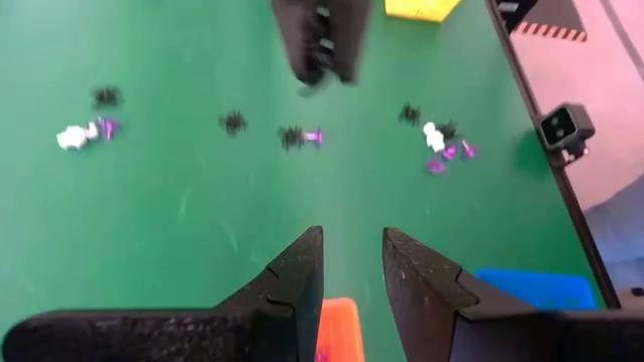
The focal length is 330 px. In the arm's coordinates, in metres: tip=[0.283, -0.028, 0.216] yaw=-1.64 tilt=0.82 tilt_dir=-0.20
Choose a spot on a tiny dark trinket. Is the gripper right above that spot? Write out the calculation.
Tiny dark trinket: at (410, 115)
Spot straight below the gripper: (303, 308)
Gap right in the picture ≈ 0.128 m
Gap up in the picture ≈ 0.232 m
Picture right, in the arm's axes = (cos(yaw), sin(yaw)) = (cos(-1.64), sin(-1.64)) = (-0.069, -0.998)
Picture up, in the arm's axes = (-sin(yaw), cos(yaw)) = (0.998, -0.069)
Move = gap right × picture right + gap up × picture up = 0.128 × (-0.069, -0.998) + 0.232 × (0.998, -0.069) = (0.223, -0.144) m
Target = tip + move = (0.283, -0.028) + (0.223, -0.144) = (0.506, -0.172) m
Distance to move = √(0.223² + (-0.144)²) = 0.265 m
Lined up (within 0.02 m)? 0.265 ≥ 0.02, so no
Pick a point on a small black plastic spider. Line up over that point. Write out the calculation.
Small black plastic spider: at (233, 121)
Spot straight below the gripper: (303, 308)
Gap right in the picture ≈ -0.087 m
Gap up in the picture ≈ 0.200 m
Picture right, in the arm's axes = (cos(yaw), sin(yaw)) = (cos(-1.64), sin(-1.64)) = (-0.069, -0.998)
Picture up, in the arm's axes = (-sin(yaw), cos(yaw)) = (0.998, -0.069)
Move = gap right × picture right + gap up × picture up = -0.087 × (-0.069, -0.998) + 0.200 × (0.998, -0.069) = (0.206, 0.073) m
Target = tip + move = (0.283, -0.028) + (0.206, 0.073) = (0.489, 0.045) m
Distance to move = √(0.206² + 0.073²) = 0.219 m
Lined up before the move (within 0.02 m)? 0.219 ≥ 0.02, so no
